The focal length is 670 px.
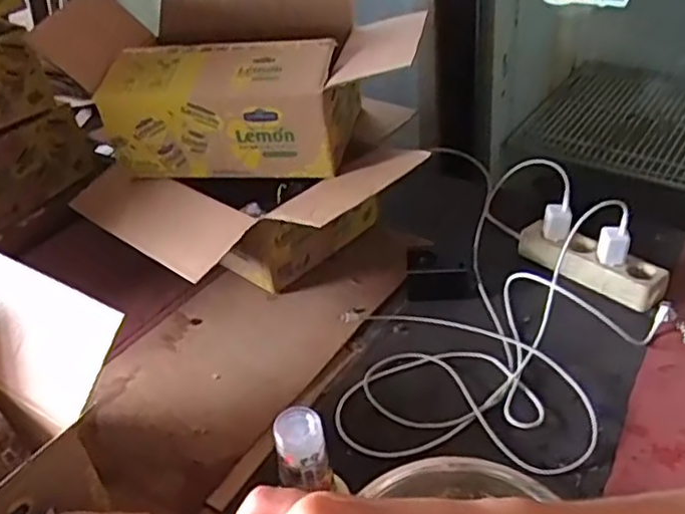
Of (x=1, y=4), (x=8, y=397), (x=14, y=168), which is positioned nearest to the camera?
(x=8, y=397)

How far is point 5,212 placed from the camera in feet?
3.49

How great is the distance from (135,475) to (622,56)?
1390 millimetres

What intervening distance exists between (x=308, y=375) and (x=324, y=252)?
0.754 feet

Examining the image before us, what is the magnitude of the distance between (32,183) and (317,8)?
54.4 cm

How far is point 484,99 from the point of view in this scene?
3.945ft

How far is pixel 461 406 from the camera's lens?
2.478 ft

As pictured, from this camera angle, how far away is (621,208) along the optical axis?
0.86 meters

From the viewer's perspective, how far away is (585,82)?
5.214ft

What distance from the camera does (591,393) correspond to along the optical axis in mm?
781

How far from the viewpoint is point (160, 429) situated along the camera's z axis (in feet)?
2.56

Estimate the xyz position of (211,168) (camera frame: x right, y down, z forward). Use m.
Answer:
(-0.188, -0.127, 0.952)

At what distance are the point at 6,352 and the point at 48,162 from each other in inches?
19.85

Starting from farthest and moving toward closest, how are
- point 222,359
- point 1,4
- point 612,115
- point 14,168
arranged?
point 612,115
point 14,168
point 1,4
point 222,359

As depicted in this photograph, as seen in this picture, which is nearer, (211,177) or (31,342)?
(31,342)

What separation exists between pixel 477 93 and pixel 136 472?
2.755 ft

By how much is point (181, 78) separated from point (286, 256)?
0.28 metres

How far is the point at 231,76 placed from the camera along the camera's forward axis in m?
0.92

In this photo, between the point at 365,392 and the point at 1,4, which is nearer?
the point at 365,392

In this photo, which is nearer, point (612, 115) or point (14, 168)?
point (14, 168)

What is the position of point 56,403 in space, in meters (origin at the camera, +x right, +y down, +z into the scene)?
(-0.279, 0.142, 0.647)

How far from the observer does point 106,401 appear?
0.82 meters

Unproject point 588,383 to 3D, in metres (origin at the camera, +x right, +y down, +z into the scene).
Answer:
(0.286, 0.148, 0.781)
